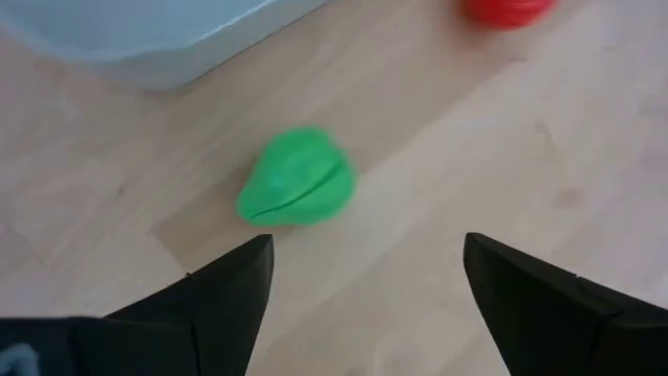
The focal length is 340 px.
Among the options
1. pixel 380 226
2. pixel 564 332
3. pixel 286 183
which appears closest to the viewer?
pixel 564 332

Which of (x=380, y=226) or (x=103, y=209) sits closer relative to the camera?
(x=103, y=209)

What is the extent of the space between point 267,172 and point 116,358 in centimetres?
11.5

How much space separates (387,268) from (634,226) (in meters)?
0.239

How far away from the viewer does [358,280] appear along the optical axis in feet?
0.689

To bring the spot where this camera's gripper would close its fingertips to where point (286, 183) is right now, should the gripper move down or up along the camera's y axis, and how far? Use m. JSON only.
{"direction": "up", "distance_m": 0.021}

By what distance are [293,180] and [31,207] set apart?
124mm

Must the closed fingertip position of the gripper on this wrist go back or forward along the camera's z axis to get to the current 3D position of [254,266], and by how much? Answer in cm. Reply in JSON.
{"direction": "back", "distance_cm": 2.3}

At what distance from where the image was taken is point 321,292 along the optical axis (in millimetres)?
203

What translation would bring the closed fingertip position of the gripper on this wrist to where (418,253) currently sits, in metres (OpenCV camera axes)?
(0.044, 0.024, 0.114)

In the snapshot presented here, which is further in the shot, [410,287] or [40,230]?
[410,287]

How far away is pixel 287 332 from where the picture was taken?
0.646ft

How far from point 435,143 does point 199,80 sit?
0.486ft

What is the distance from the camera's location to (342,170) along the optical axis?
16.0cm

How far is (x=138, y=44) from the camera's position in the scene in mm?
164

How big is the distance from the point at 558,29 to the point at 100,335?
325mm

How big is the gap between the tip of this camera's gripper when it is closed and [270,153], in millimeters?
74

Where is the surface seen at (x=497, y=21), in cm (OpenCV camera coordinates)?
(9.7, -10.0, 20.0)

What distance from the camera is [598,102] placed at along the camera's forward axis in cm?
27.2

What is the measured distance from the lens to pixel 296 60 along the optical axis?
7.57 inches

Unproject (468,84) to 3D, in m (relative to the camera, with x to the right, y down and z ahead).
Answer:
(0.091, -0.072, 0.230)

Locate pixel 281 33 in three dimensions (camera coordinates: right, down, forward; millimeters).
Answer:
(-31, -87, 189)

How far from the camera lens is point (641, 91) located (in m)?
0.287

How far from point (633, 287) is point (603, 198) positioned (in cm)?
8.8

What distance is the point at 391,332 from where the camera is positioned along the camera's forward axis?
0.219m

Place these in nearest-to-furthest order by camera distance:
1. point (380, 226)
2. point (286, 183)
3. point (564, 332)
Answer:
point (564, 332) < point (286, 183) < point (380, 226)

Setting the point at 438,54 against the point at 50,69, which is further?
the point at 438,54
